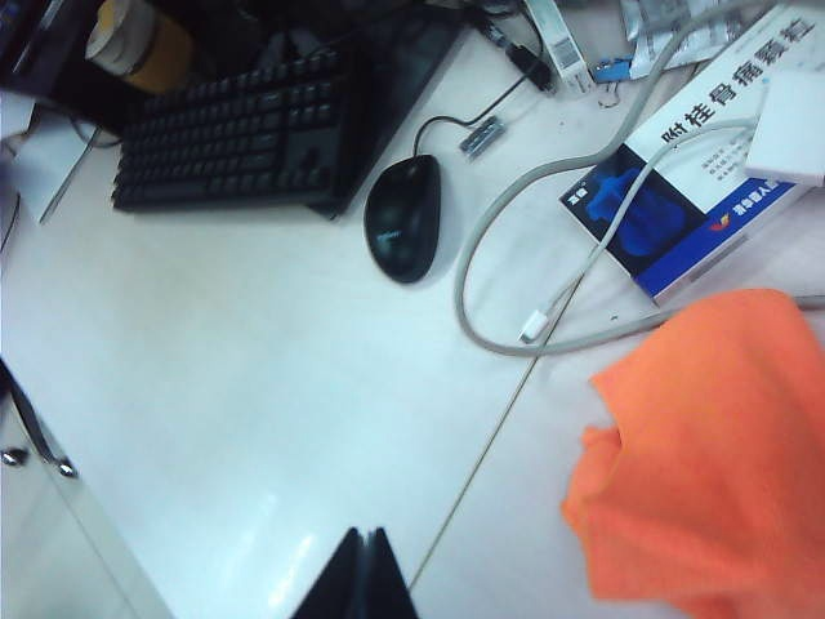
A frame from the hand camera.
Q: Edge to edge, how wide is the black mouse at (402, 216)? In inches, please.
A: 2.4 in.
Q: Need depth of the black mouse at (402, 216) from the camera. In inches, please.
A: 17.8 in.
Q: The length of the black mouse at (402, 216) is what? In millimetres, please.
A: 102 mm.
